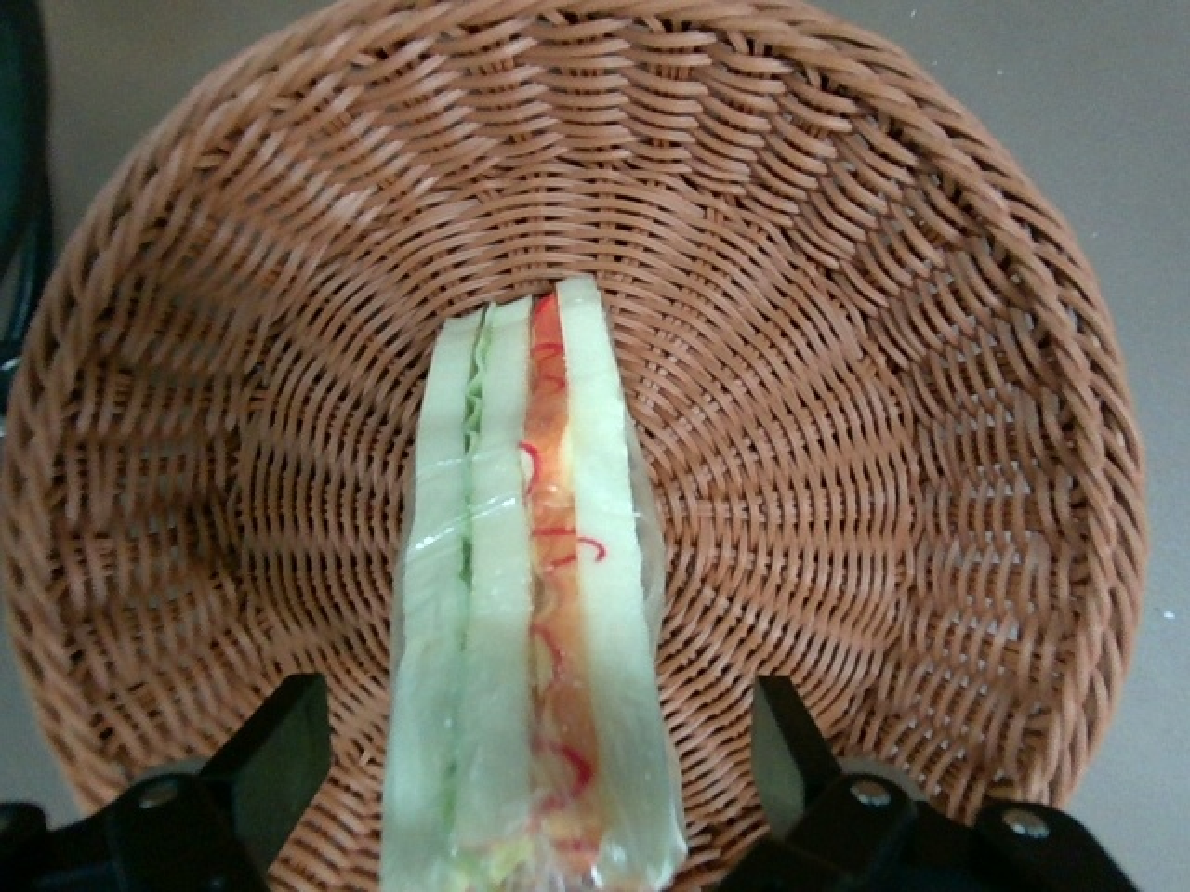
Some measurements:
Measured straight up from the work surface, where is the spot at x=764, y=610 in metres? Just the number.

0.018

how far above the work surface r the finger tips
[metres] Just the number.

0.078

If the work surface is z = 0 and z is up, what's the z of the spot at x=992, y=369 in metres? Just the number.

0.042

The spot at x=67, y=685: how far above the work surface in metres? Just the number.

0.054

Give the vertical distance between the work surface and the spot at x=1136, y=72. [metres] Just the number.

0.000

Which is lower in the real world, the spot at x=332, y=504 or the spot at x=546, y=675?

spot at x=332, y=504

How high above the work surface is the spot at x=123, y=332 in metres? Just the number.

0.046

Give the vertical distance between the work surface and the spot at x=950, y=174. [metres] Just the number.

0.056

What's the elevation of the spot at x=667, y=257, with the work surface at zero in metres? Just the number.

0.017

